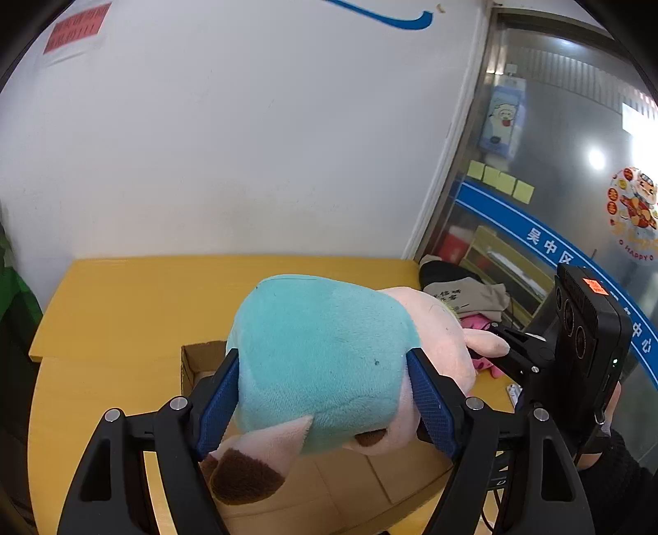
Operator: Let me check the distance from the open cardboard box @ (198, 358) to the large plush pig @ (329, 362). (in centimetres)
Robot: The distance is about 36.2 centimetres.
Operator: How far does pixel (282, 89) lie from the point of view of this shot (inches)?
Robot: Approximately 20.3 inches.
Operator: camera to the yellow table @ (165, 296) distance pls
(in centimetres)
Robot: That's 52.0 centimetres.
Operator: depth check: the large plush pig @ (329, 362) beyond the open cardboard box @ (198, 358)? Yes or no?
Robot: No.
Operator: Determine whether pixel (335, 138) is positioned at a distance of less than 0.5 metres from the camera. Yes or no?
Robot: No.
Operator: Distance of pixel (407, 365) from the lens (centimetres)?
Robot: It's about 9.7 centimetres away.
